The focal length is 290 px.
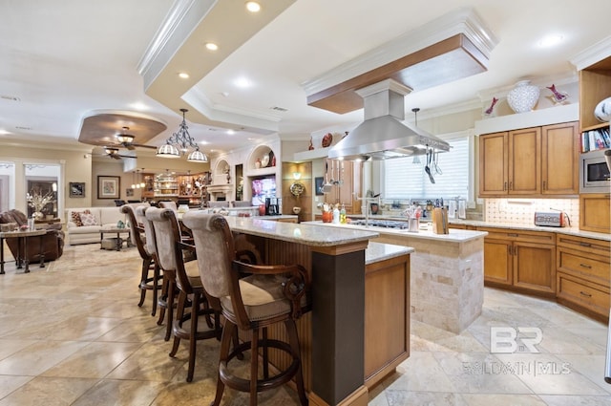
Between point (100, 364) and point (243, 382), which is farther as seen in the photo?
point (100, 364)

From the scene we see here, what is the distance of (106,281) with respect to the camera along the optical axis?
439 centimetres

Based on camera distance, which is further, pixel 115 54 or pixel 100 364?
pixel 115 54

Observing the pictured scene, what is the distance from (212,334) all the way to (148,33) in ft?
9.12

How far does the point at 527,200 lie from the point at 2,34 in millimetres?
6430

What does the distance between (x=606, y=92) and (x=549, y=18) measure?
1528 millimetres

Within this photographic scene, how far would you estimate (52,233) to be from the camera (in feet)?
18.4

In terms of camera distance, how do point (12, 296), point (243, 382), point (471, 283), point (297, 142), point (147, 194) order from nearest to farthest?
point (243, 382), point (471, 283), point (12, 296), point (297, 142), point (147, 194)

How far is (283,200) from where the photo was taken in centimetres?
738

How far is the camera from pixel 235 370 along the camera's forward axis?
212 cm

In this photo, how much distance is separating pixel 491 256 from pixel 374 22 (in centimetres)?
334

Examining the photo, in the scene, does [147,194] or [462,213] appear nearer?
[462,213]

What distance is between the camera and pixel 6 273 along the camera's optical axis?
15.8ft

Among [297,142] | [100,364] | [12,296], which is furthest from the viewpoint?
[297,142]

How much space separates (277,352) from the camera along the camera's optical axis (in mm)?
2092

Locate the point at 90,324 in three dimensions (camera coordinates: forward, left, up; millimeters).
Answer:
(2881, 2143, -1207)

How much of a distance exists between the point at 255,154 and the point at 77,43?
551cm

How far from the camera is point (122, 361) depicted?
222 centimetres

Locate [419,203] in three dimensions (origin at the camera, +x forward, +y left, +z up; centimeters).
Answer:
(528, -208, -2)

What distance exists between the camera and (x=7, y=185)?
948cm

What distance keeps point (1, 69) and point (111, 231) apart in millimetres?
4067

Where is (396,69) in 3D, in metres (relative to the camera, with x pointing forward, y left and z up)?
(3.01, -0.95, 1.39)

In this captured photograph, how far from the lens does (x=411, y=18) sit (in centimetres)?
252
